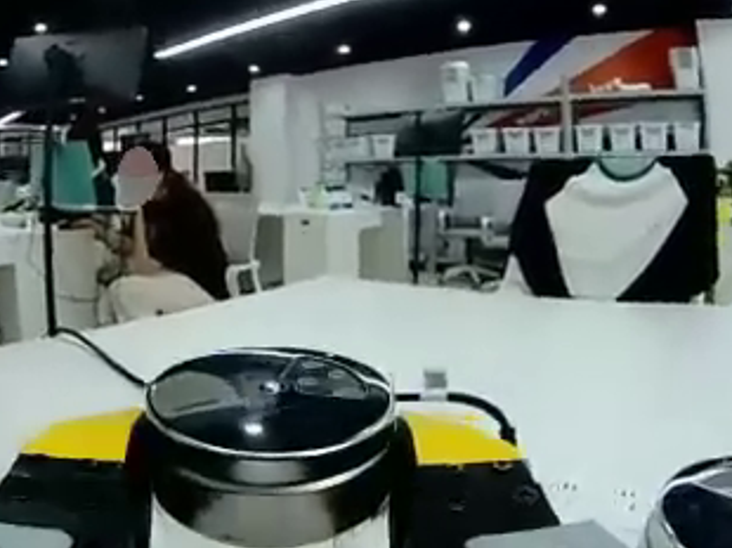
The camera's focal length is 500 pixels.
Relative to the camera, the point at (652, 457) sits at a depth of 309 mm.
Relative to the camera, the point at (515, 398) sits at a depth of 443 mm.
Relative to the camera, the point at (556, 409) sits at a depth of 410 mm.
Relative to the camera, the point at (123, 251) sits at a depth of 1900 mm.
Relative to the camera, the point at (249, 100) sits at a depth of 5315 mm.
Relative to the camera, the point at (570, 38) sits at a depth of 4516 mm.
